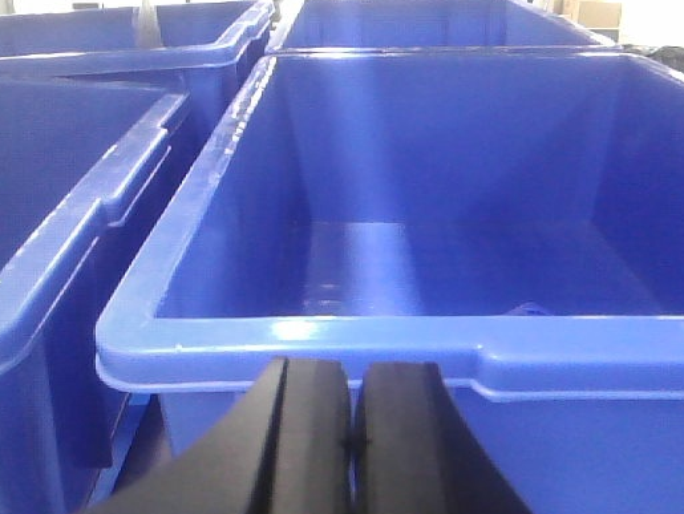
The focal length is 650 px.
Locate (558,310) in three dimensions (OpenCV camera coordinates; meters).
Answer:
(0.171, 0.042, 0.522)

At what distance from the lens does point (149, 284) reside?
229 mm

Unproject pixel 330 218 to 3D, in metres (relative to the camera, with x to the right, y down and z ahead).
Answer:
(-0.012, -0.039, 0.667)

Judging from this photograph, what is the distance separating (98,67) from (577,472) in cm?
44.9

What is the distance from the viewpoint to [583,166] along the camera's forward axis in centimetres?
64.3

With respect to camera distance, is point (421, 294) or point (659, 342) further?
point (421, 294)

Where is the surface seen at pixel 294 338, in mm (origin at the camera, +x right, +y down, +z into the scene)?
(-15, 25, 201)

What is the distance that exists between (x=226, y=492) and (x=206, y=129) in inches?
18.90

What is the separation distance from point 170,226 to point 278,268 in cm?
26.5

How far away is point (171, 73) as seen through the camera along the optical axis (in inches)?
20.18

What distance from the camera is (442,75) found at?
2.011 feet

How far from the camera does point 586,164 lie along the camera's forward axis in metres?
0.642

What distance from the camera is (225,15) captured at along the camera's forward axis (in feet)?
2.705

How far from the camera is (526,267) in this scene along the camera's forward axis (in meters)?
0.586

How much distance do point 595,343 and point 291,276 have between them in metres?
0.382

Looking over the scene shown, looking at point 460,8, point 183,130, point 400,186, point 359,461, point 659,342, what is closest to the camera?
point 359,461

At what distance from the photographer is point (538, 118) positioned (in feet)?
2.058

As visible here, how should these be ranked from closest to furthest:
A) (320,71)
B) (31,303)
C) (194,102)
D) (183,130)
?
(31,303)
(183,130)
(194,102)
(320,71)

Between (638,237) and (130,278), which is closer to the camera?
(130,278)

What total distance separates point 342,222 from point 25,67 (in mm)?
314

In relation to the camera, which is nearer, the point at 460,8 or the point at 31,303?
the point at 31,303

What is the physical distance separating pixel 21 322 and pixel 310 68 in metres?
0.441

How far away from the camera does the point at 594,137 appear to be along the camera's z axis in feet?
2.068
